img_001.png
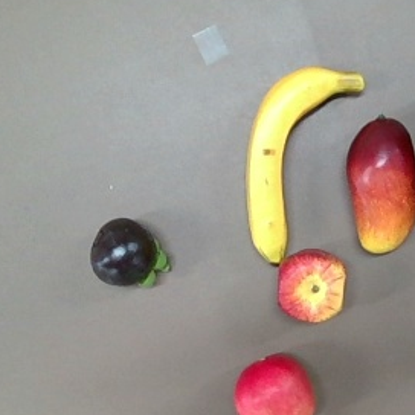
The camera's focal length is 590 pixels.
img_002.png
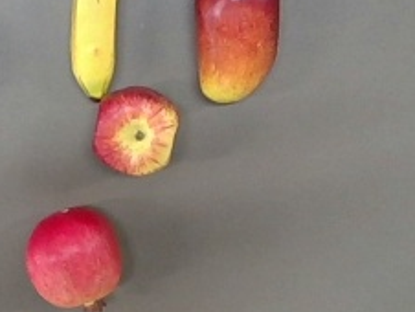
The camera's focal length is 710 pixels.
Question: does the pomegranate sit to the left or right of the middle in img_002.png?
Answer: left

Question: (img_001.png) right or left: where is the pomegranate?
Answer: right

